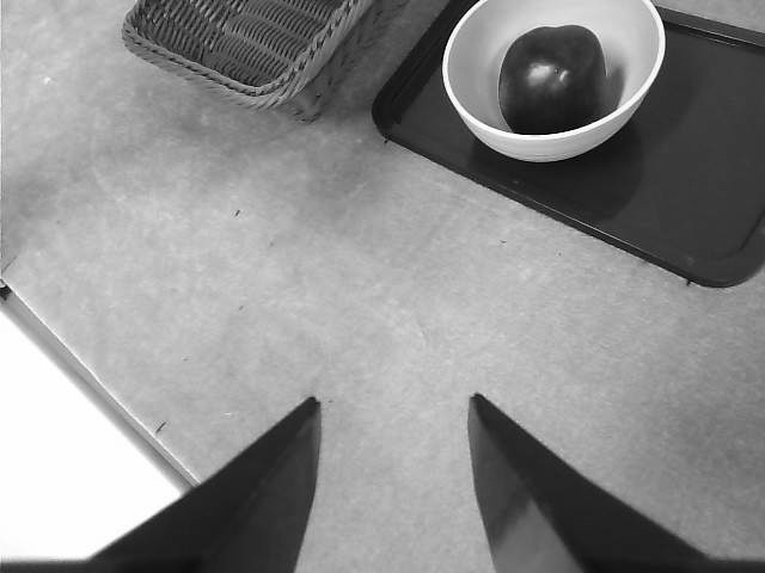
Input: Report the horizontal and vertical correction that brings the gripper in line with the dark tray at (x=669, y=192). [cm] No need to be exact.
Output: 16 cm to the right / 1 cm up.
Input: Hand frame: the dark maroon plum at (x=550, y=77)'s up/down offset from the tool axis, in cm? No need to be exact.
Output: 7 cm up.
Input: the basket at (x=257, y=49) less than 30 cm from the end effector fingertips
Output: No.
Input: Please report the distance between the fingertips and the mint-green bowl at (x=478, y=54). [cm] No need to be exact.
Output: ~28 cm.
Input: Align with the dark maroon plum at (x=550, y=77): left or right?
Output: Right.
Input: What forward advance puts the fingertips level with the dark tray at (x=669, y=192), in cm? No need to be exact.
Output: ~20 cm.
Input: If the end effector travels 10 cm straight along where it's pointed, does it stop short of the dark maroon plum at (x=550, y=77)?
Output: Yes.
